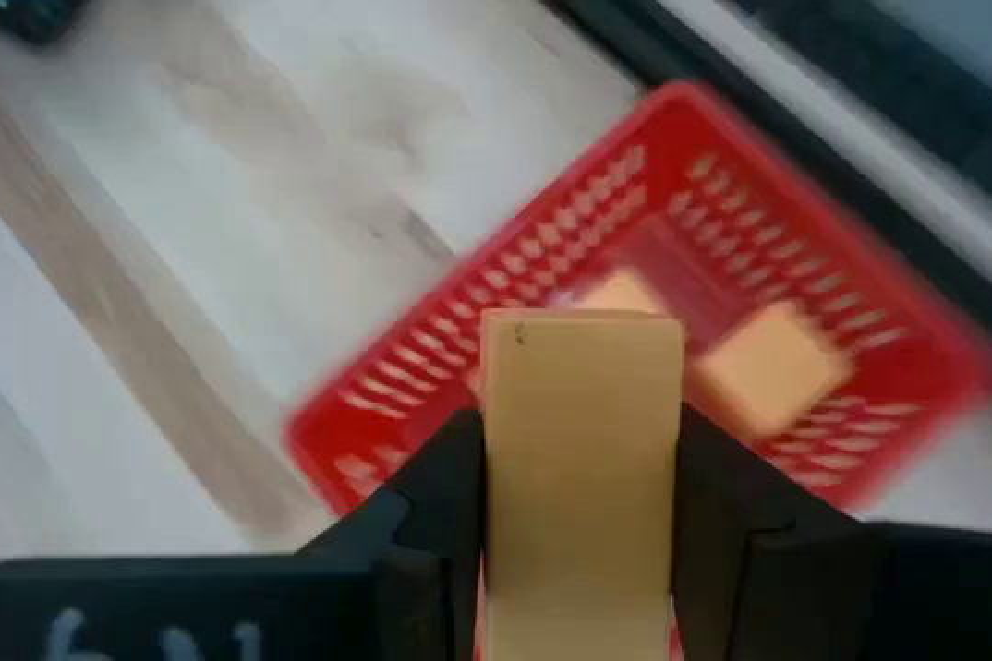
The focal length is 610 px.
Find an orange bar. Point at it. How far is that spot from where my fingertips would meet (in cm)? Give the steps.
Where the fingertips would meet: at (550, 435), depth ≈ 10.9 cm
Orange bar: at (579, 449), depth ≈ 8.7 cm
Forward = object depth − fingertip depth = 8.7 − 10.9 = -2.2 cm
Right of the fingertips ≈ 0.2 cm
Down from the fingertips ≈ -0.2 cm
Total distance = √(forward² + right² + down²) = √((-2.2)² + 0.2² + (-0.2)²) = 2.2 cm
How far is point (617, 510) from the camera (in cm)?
8.7
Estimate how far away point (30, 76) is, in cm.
25.1
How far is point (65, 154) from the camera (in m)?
0.245
